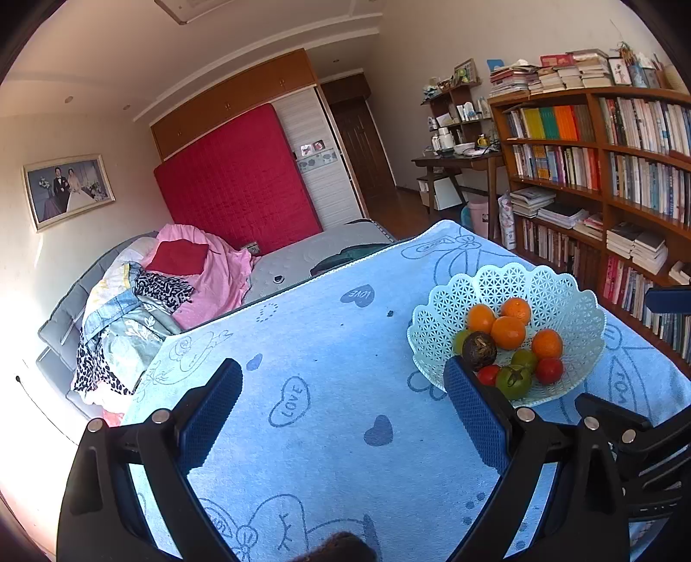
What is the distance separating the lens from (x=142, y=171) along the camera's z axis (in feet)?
7.86

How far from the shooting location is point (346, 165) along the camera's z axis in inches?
128.36

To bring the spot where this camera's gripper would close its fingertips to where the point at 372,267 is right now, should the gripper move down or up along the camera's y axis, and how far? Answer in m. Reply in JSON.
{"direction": "up", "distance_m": 0.074}

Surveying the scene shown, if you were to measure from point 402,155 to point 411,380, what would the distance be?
4.60m

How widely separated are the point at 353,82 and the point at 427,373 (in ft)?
18.07

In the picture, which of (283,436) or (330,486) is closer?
(330,486)

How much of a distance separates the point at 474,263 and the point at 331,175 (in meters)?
3.16

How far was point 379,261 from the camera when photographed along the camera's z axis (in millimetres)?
577

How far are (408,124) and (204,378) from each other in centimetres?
397.6

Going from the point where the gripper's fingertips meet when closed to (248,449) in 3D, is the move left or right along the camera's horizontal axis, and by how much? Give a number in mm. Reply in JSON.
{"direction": "left", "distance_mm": 112}

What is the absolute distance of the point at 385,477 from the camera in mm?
192

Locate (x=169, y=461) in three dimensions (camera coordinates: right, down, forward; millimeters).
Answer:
(-45, 45, 46)

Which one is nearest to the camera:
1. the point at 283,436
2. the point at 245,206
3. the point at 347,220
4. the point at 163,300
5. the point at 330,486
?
the point at 330,486

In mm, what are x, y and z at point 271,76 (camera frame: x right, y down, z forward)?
(-932, -2698, 2567)

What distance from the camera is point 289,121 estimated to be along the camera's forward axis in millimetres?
2848

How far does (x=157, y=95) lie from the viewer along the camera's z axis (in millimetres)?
2116

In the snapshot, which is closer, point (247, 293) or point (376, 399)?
point (376, 399)

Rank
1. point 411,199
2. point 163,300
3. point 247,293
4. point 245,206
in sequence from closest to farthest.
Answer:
point 163,300 → point 247,293 → point 245,206 → point 411,199

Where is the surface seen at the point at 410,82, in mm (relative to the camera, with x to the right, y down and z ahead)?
(840, -2539, 2548)

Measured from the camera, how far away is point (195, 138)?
9.113ft

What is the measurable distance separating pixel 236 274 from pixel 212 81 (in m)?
2.85

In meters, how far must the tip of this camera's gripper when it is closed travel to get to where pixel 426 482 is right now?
0.16

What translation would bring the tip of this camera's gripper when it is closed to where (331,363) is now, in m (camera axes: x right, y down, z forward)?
(-0.015, 0.072, 0.224)

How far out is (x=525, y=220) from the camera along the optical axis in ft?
4.95

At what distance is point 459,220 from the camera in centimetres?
261.9

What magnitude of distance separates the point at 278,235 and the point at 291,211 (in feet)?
1.07

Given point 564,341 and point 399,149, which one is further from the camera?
point 399,149
